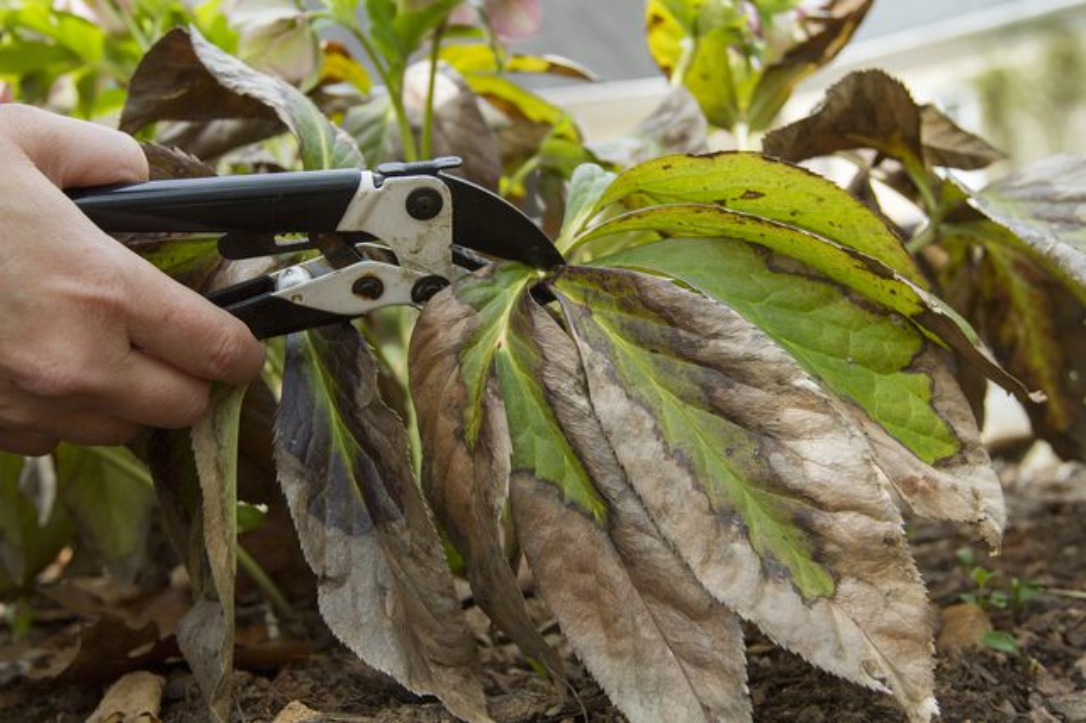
**Question:** please estimate depth for the pruning shears seen at [336, 223]
Use centimeters.
**Answer:** 51.5

**Question:** depth of the black handle seen at [224, 202]
Use centimeters.
**Answer:** 50.8

**Question:** How much distance separates the camera from pixel [231, 357] in centimeters?
**Answer:** 52.1

**Question:** Pixel [730, 533] is how far from the camera in centimeters?
**Answer:** 46.9

**Question:** Can you tell how far the diseased leaf seen at [817, 258] is from the camera in centimeters?
**Answer:** 51.9

**Question:** How far is the brown withered leaf seen at [467, 467] from me, looking through this camera in centimeters?
**Answer:** 48.9

**Question:** Looking at this photo, what's the depth of the green leaf seen at [752, 476] in centimeters?
**Answer:** 47.7

**Question:** How far away does pixel [805, 311] sit from the point where this was shot in centimeters?
**Answer:** 52.7

